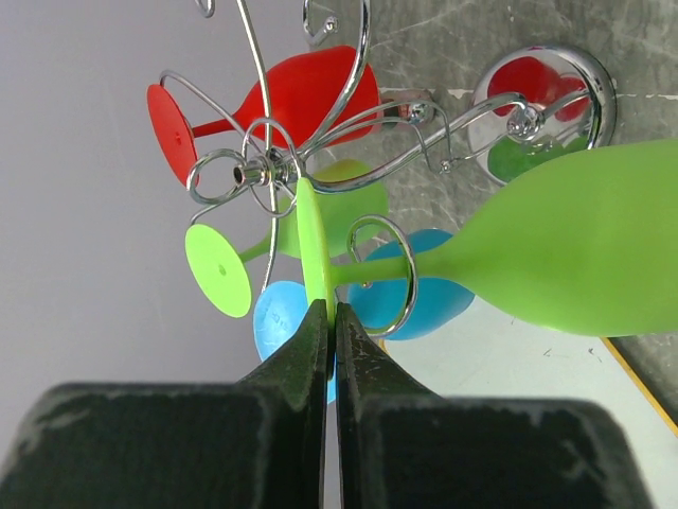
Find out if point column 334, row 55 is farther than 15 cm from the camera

Yes.

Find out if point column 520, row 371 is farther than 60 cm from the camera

No.

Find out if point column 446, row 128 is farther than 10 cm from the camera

Yes.

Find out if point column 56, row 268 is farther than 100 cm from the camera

No.

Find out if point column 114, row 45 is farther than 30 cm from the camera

Yes.

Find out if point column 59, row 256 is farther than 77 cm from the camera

No.

